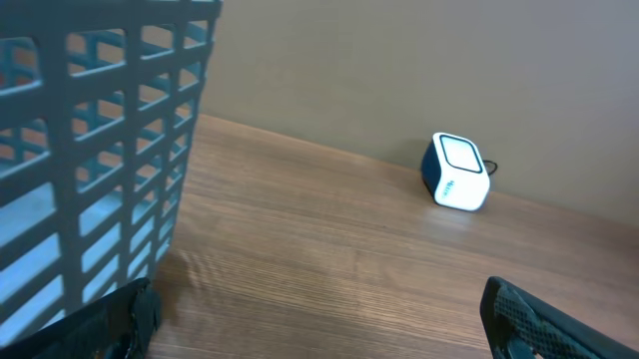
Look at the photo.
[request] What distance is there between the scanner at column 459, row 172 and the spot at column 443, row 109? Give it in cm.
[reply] roughly 14.3 centimeters
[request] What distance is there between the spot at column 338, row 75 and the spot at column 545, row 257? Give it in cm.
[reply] roughly 44.7 centimeters
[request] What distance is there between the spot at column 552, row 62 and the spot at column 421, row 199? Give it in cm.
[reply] roughly 33.3 centimeters
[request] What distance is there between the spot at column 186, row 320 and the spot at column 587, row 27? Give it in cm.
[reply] roughly 70.9 centimeters
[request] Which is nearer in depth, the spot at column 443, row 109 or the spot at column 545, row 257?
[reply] the spot at column 545, row 257
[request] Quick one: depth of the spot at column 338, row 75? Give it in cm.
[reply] roughly 58.1 centimeters
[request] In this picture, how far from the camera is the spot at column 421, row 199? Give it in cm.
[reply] roughly 54.1 centimeters
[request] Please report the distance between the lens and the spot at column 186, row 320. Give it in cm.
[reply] roughly 25.9 centimeters
